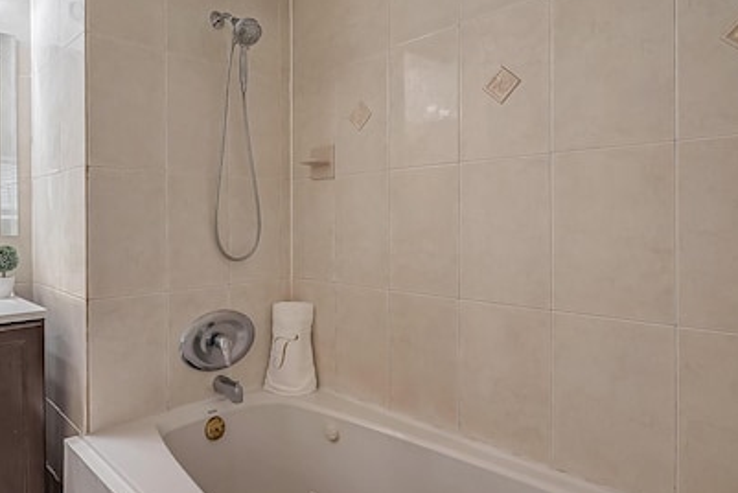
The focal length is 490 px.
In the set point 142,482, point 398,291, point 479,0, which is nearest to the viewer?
point 142,482

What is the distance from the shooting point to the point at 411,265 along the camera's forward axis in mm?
1599

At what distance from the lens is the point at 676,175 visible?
3.79 ft

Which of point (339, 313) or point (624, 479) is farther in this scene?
point (339, 313)

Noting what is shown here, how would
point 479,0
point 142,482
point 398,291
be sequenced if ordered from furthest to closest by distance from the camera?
1. point 398,291
2. point 479,0
3. point 142,482

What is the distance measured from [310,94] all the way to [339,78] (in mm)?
159

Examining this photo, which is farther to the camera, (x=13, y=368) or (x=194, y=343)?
(x=194, y=343)

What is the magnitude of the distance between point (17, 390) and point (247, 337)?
2.50 ft

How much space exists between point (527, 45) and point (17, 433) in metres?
1.83

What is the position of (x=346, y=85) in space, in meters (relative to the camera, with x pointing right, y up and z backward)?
(-0.09, 0.59, -1.73)

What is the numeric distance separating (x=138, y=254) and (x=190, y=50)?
73 centimetres

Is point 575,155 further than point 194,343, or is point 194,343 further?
point 194,343

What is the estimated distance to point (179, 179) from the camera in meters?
1.58

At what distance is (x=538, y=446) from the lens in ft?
4.58

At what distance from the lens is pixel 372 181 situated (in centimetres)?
168

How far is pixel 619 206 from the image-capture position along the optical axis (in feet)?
4.03

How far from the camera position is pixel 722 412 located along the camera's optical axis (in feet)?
3.78

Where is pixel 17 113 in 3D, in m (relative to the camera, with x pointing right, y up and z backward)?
(-1.38, 0.52, -1.67)

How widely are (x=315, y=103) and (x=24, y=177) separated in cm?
118

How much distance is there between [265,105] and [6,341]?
3.93 ft

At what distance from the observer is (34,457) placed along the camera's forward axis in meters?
1.40

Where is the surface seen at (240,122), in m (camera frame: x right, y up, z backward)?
(-0.49, 0.47, -1.76)

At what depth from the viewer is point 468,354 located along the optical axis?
4.90 feet
